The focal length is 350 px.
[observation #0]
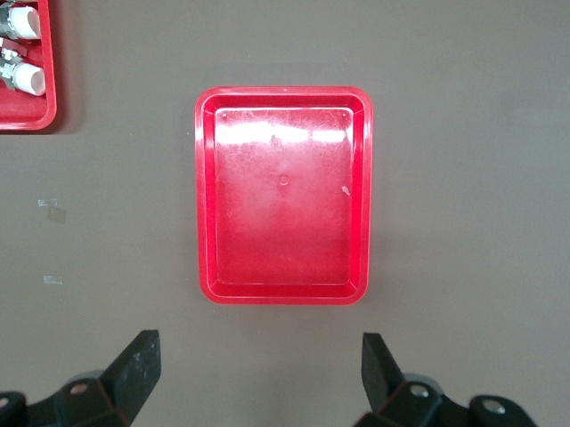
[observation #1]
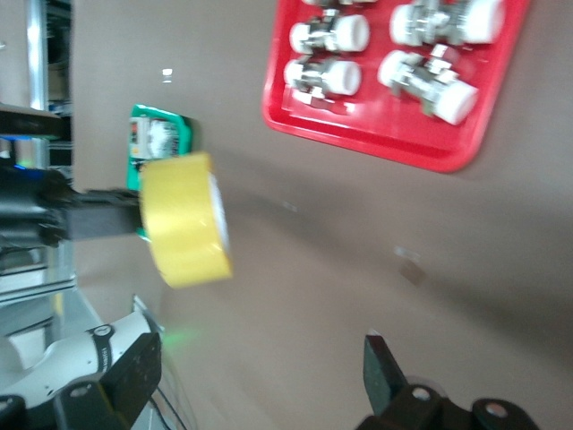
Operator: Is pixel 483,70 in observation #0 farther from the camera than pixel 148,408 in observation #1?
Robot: No.
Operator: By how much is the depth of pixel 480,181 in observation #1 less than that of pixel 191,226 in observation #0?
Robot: 18.2 centimeters.
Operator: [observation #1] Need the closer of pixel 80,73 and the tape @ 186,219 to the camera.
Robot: The tape @ 186,219.
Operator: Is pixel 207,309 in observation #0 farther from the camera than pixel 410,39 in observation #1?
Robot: Yes.
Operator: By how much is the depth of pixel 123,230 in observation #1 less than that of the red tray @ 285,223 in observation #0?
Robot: 21.9 centimeters.
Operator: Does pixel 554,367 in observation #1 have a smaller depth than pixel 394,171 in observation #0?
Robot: Yes.
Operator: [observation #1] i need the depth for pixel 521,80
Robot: About 34.5 centimeters.
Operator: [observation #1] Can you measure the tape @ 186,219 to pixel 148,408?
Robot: About 97.4 centimeters.
